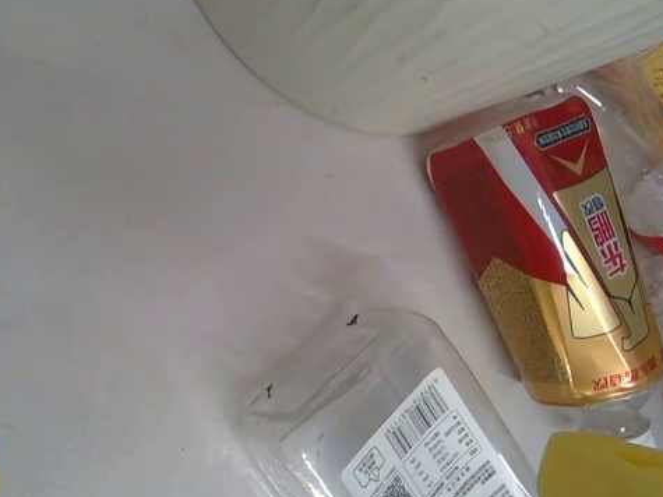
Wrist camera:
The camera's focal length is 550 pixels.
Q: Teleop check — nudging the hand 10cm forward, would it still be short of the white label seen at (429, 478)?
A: No
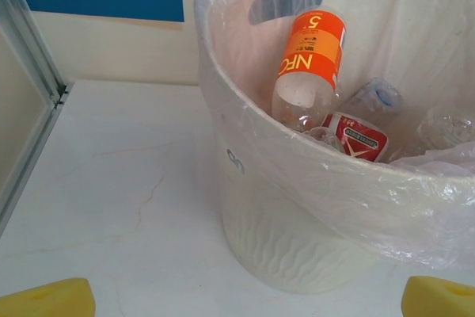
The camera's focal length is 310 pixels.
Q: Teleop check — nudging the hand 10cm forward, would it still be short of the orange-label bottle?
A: Yes
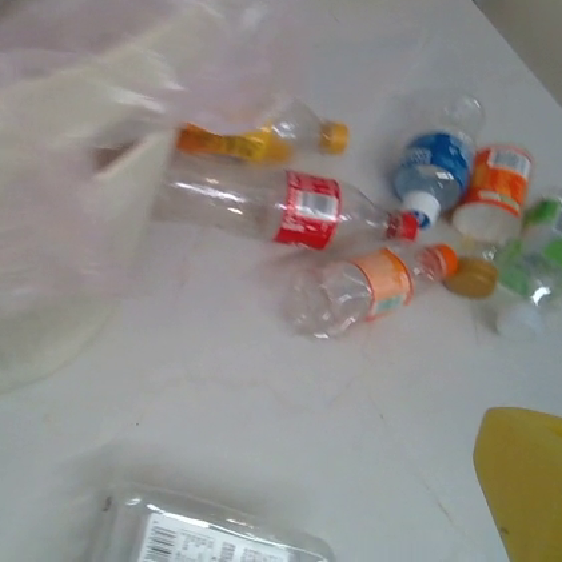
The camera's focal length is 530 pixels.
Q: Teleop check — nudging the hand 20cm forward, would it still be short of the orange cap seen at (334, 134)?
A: Yes
